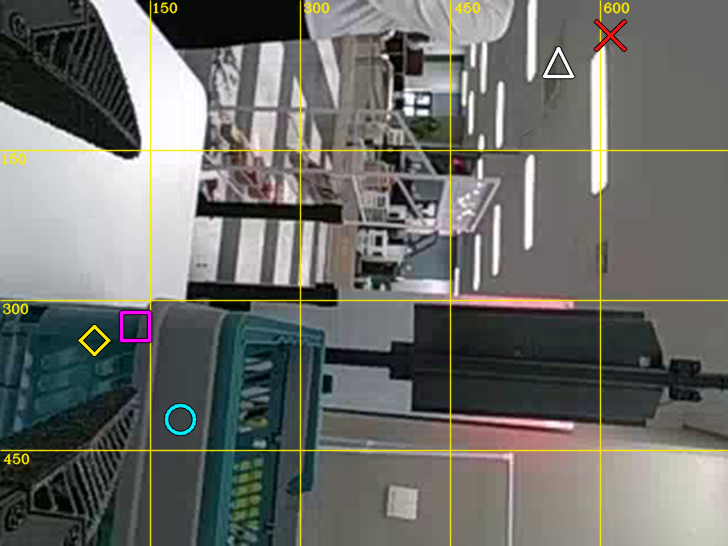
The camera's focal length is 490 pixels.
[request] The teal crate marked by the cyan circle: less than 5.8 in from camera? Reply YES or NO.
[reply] NO
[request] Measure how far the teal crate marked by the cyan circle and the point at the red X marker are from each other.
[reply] About 193.9 in
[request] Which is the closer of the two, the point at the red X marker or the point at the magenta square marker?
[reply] The point at the magenta square marker
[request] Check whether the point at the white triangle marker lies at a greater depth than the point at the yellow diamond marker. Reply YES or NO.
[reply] YES
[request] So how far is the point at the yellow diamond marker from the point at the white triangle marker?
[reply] About 233.0 in
